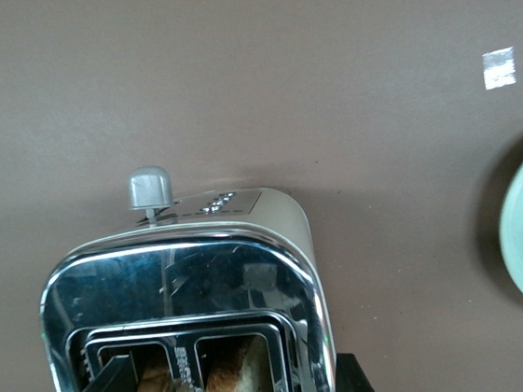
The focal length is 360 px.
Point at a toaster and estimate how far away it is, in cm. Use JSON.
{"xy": [216, 265], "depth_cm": 17.0}
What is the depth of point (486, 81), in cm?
31.0
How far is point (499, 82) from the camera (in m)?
0.310
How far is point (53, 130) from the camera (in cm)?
34.5
